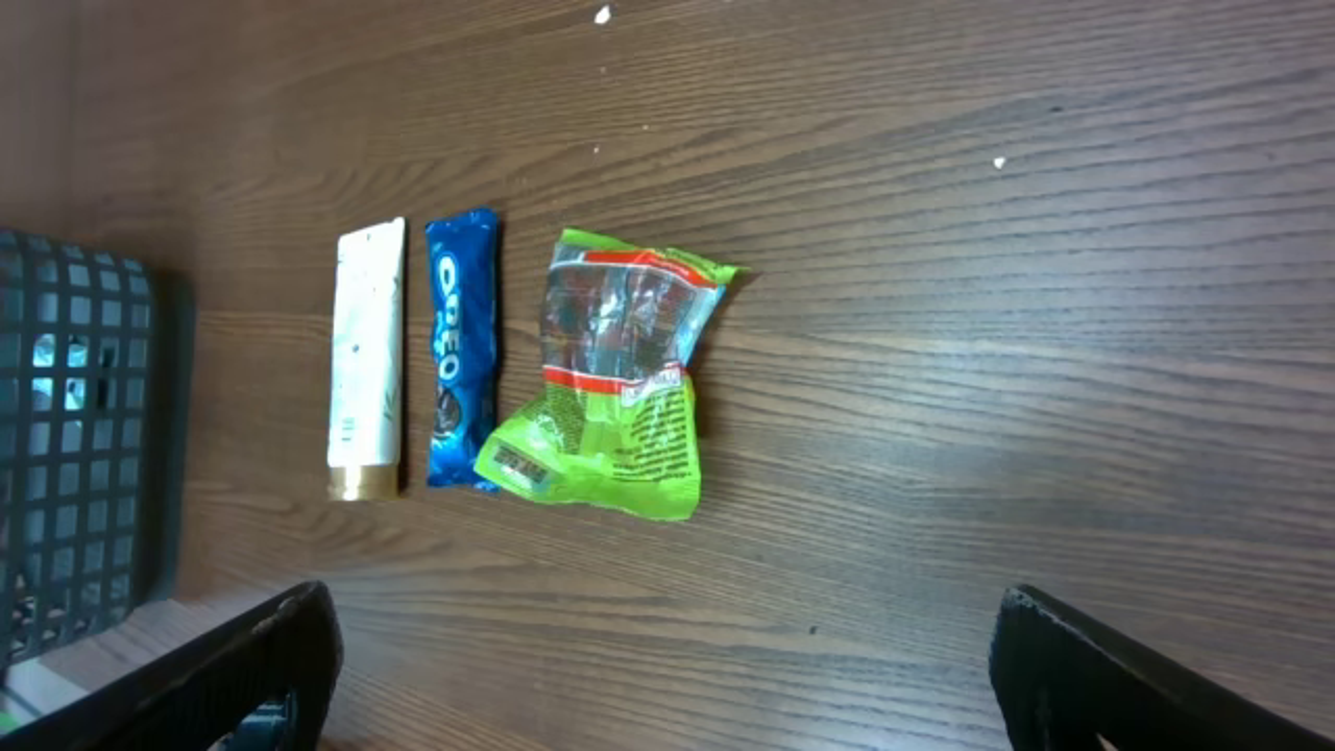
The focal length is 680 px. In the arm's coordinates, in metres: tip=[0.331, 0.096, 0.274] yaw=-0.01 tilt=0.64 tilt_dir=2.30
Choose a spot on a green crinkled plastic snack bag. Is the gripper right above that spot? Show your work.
Green crinkled plastic snack bag: at (595, 447)
Spot straight below the gripper: (909, 454)
Offset right in the picture ~ -0.165 m
Offset up in the picture ~ -0.001 m
Picture right, in the arm's axes = (cos(yaw), sin(yaw)) = (cos(-0.01), sin(-0.01)) = (1.000, -0.010)
Picture up, in the arm's axes = (-sin(yaw), cos(yaw)) = (0.010, 1.000)
Move = offset right * picture right + offset up * picture up = -0.165 * (1.000, -0.010) + (-0.001) * (0.010, 1.000) = (-0.165, 0.001) m
New position = tip + move = (0.331, 0.096) + (-0.165, 0.001) = (0.166, 0.097) m
Distance to move = sqrt((-0.165)**2 + 0.001**2) = 0.165 m
Lined up (within 0.02 m)? 0.165 >= 0.02, so no
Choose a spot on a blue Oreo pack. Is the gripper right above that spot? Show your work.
Blue Oreo pack: at (462, 236)
Spot straight below the gripper: (909, 454)
Offset right in the picture ~ -0.288 m
Offset up in the picture ~ 0.137 m
Picture right, in the arm's axes = (cos(yaw), sin(yaw)) = (cos(-0.01), sin(-0.01)) = (1.000, -0.010)
Picture up, in the arm's axes = (-sin(yaw), cos(yaw)) = (0.010, 1.000)
Move = offset right * picture right + offset up * picture up = -0.288 * (1.000, -0.010) + 0.137 * (0.010, 1.000) = (-0.287, 0.140) m
New position = tip + move = (0.331, 0.096) + (-0.287, 0.140) = (0.044, 0.236) m
Distance to move = sqrt((-0.287)**2 + 0.140**2) = 0.319 m
Lined up (within 0.02 m)? 0.319 >= 0.02, so no
